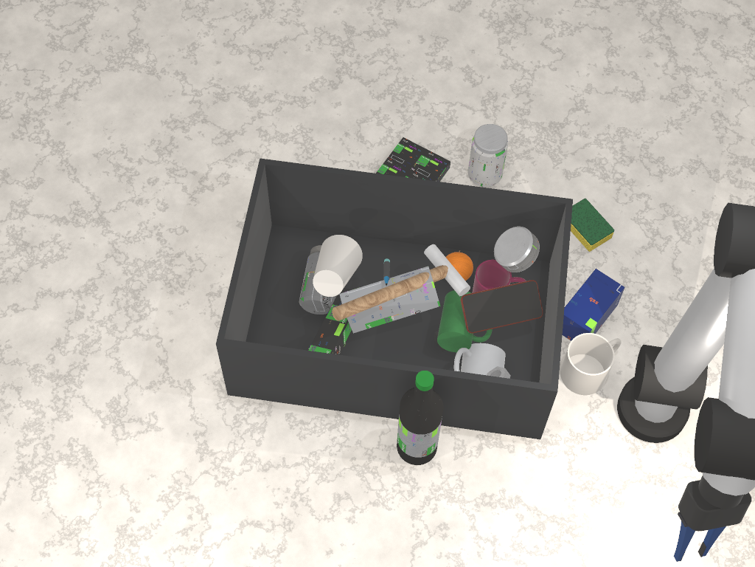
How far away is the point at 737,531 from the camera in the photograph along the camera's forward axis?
2177 millimetres

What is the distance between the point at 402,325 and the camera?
7.773ft

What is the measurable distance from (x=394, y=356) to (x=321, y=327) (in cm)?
16.0

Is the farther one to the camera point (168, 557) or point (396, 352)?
point (396, 352)

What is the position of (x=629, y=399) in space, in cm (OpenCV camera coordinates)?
(47.5, 21.8, 226.4)

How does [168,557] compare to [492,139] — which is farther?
[492,139]

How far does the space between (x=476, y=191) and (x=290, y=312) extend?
44.2 centimetres

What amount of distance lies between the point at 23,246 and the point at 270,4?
2.657 ft

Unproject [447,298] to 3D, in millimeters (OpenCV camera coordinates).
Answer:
(135, 29, 2296)

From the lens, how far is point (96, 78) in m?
2.66

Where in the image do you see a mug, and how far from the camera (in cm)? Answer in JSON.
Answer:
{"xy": [456, 325], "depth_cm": 224.1}

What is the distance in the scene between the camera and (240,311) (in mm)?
2242

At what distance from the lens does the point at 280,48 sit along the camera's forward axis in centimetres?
271.0

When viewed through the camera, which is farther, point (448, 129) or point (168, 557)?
point (448, 129)

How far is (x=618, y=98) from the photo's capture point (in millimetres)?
2655

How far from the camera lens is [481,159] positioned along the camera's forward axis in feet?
8.03

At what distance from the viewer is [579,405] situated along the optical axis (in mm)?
2294

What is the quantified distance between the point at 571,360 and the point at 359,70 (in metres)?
0.83

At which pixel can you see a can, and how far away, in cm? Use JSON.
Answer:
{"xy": [516, 249], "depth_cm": 227.1}
